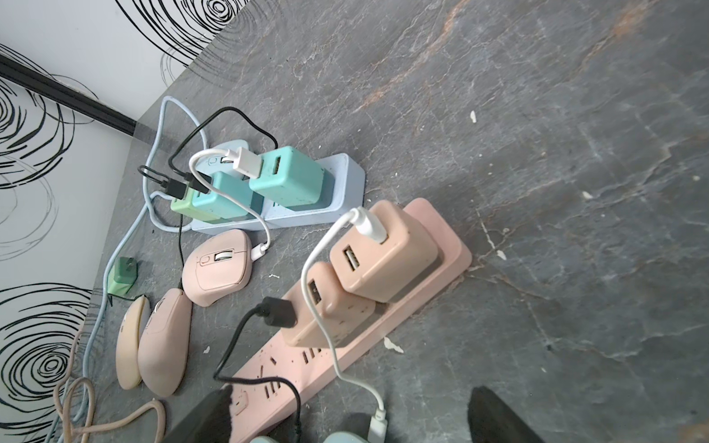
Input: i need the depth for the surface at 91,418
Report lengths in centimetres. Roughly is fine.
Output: Around 44 cm.
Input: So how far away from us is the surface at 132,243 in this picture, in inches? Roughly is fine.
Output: 21 in.
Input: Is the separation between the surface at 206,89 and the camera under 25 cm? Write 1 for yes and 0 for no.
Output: 0
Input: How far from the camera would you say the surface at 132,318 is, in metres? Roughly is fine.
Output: Depth: 0.40 m.
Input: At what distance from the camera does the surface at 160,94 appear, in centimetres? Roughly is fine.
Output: 73 cm.
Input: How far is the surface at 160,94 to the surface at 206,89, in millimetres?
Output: ~301 mm
